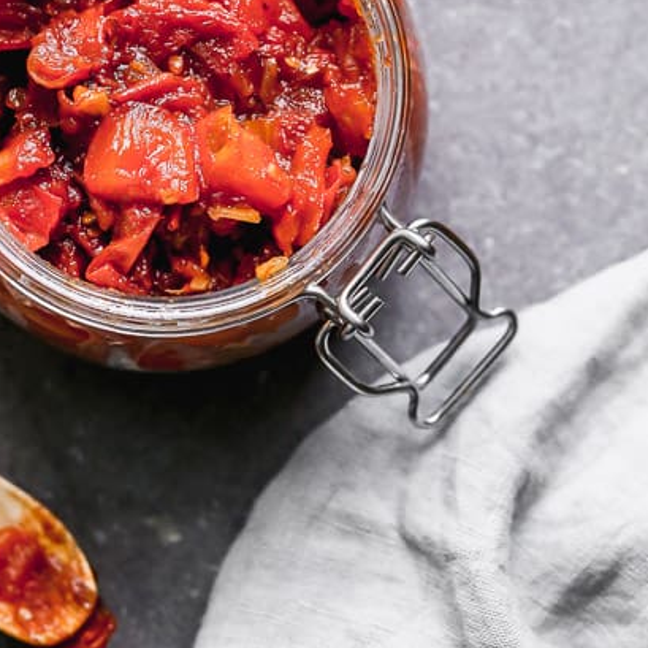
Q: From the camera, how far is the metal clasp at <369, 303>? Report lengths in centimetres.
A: 43.6 centimetres
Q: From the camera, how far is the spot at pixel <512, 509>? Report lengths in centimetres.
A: 46.5 centimetres
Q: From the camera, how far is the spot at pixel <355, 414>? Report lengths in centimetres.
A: 48.4 centimetres
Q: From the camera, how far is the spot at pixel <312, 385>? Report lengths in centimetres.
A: 49.3 centimetres
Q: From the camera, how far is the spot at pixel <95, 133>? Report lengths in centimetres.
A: 42.5 centimetres
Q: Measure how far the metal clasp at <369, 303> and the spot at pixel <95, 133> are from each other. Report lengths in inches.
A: 2.4 inches
